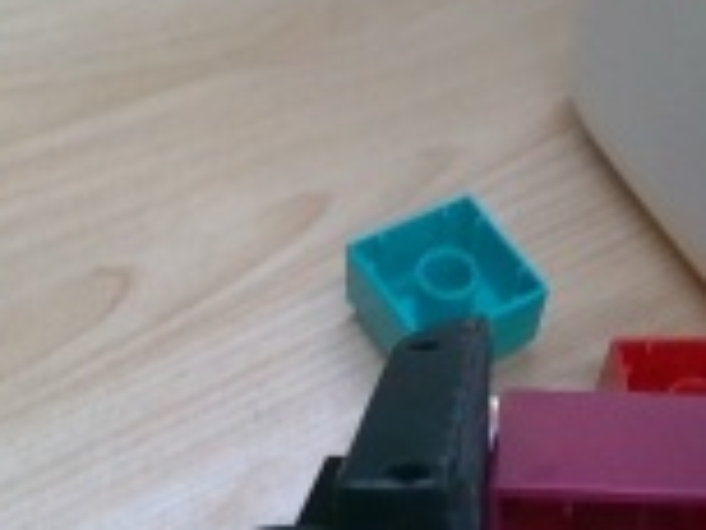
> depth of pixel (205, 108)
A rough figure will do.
~27 cm
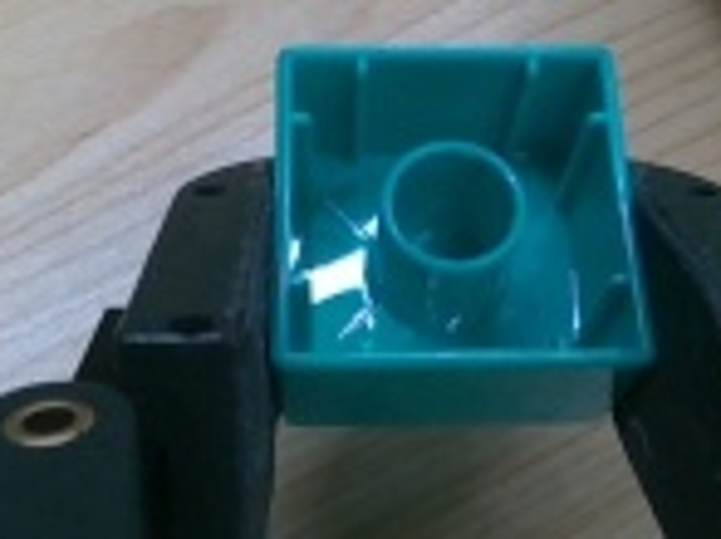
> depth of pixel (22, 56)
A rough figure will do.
~14 cm
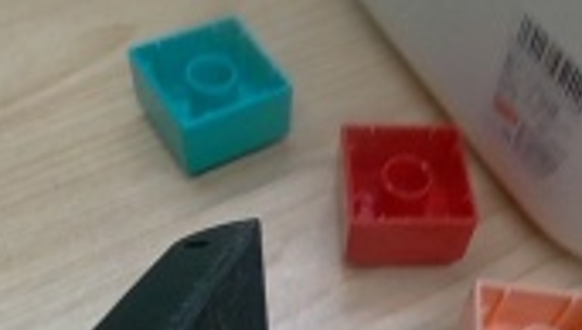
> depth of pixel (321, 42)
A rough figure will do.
~24 cm
